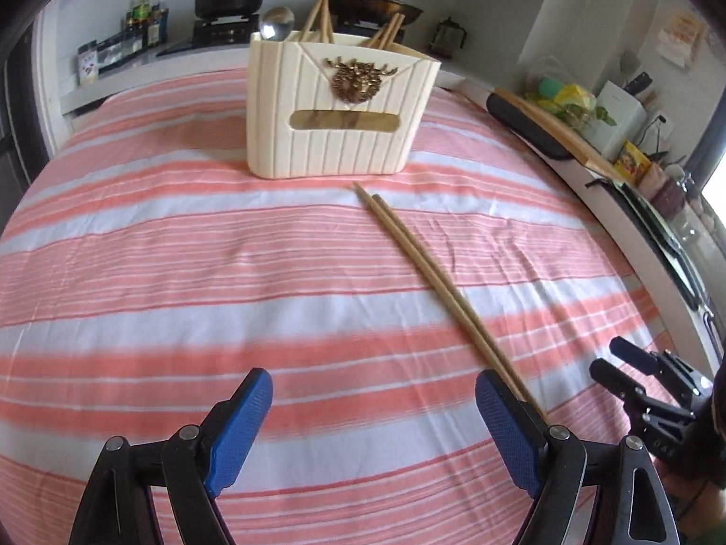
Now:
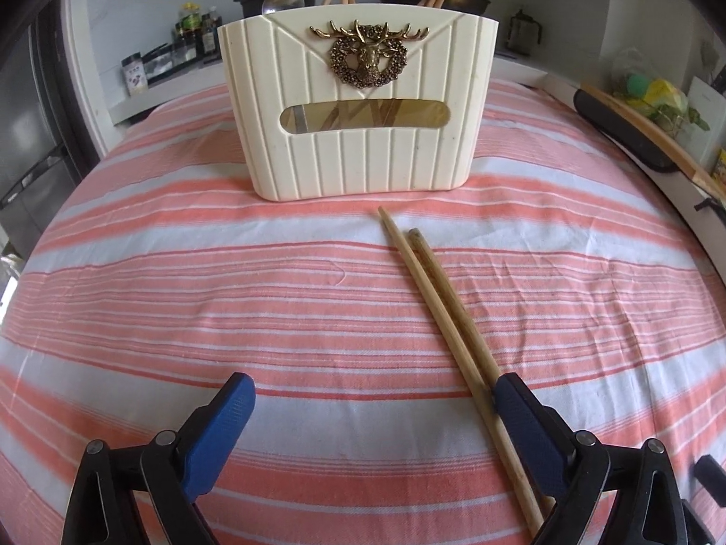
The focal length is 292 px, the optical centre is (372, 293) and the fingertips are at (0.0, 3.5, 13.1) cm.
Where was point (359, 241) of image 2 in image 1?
[341, 204]
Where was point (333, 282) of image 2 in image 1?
[332, 228]
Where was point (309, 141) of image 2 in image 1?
[306, 136]
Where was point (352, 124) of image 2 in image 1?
[328, 125]
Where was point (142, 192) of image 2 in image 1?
[135, 170]
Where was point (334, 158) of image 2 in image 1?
[320, 149]
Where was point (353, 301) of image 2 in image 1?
[348, 239]
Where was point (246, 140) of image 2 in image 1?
[257, 133]
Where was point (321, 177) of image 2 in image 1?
[308, 162]
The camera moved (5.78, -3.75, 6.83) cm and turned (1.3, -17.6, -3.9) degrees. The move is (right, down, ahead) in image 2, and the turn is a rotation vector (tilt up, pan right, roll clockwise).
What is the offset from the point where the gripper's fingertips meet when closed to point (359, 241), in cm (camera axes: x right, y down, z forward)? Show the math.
Match in image 1: (341, 204)
Lens distortion: small
Without the rotation = (341, 204) rotated by (-1.3, 17.6, 3.9) degrees = (438, 211)
Shift in x = 438 − 359 = 79 px
Pixels from centre = 438 − 372 = 66 px
Depth = (focal length × move right − pixels from centre × move ahead) ÷ shift = (292 × 5.78 − 66 × 6.83) ÷ 79 = (1687.76 − 450.78) ÷ 79 = 1236.98 ÷ 79 = 15.7 cm
Right of the camera = (x − centre x) × depth ÷ focal length = (359 − 372) × 15.7 ÷ 292 = -0.7 cm
Down from the camera = (y − centre y) × depth ÷ focal length = (241 − 293) × 15.7 ÷ 292 = -2.8 cm
From the fingertips = (right, down, depth) − fingertips = (-0.7, -2.8, 15.7) − (0.0, 3.5, 13.1) = (-0.7, -6.3, 2.6) cm
If I closed now, would that point be between the fingertips? no
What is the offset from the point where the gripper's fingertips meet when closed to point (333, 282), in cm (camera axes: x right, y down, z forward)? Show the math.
Match in image 1: (332, 228)
Lens distortion: small
Without the rotation = (332, 228) rotated by (-1.3, 17.6, 3.9) degrees = (427, 235)
Shift in x = 427 − 333 = 94 px
Pixels from centre = 427 − 372 = 55 px
Depth = (focal length × move right − pixels from centre × move ahead) ÷ shift = (292 × 5.78 − 55 × 6.83) ÷ 94 = (1687.76 − 375.65) ÷ 94 = 1312.11 ÷ 94 = 14.0 cm
Right of the camera = (x − centre x) × depth ÷ focal length = (333 − 372) × 14.0 ÷ 292 = -1.9 cm
Down from the camera = (y − centre y) × depth ÷ focal length = (282 − 293) × 14.0 ÷ 292 = -0.5 cm
From the fingertips = (right, down, depth) − fingertips = (-1.9, -0.5, 14.0) − (0.0, 3.5, 13.1) = (-1.9, -4.0, 0.9) cm
If I closed now, would that point be between the fingertips? no
